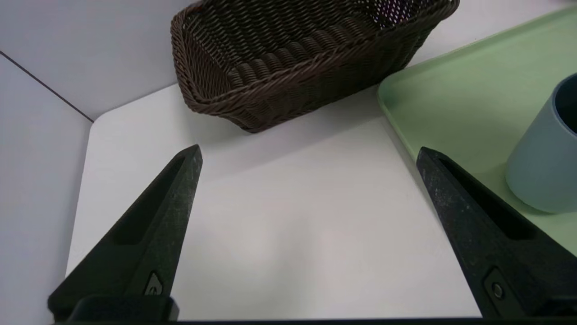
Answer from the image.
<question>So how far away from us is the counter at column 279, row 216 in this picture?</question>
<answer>roughly 31.4 cm</answer>
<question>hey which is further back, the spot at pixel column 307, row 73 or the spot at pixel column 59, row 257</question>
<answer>the spot at pixel column 59, row 257</answer>
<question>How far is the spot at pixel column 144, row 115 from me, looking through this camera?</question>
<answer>roughly 46.6 cm</answer>
